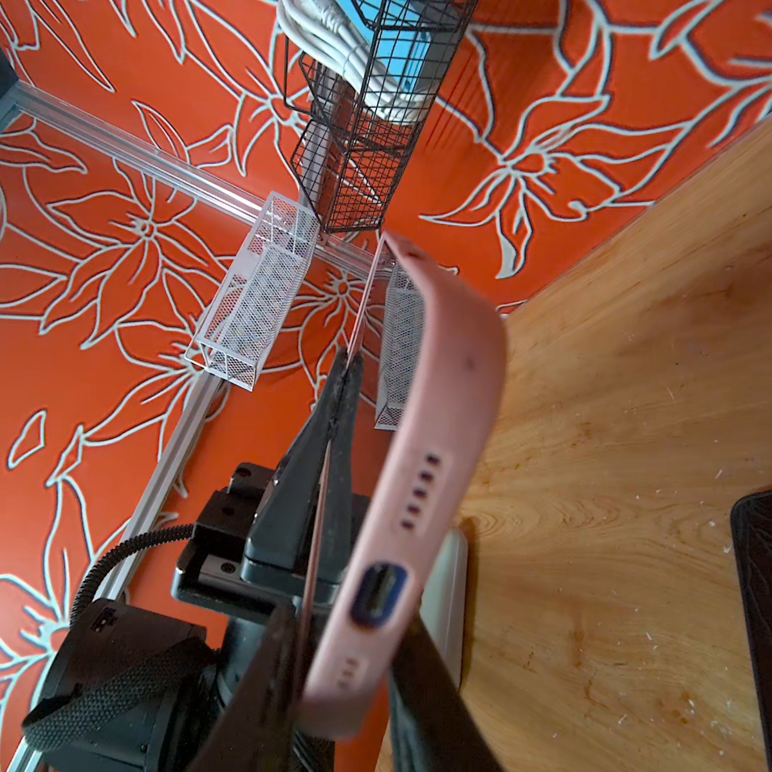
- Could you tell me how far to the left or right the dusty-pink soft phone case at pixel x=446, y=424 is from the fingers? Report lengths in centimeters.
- 1.2 centimeters to the right.
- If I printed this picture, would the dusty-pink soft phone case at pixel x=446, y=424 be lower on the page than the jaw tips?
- No.
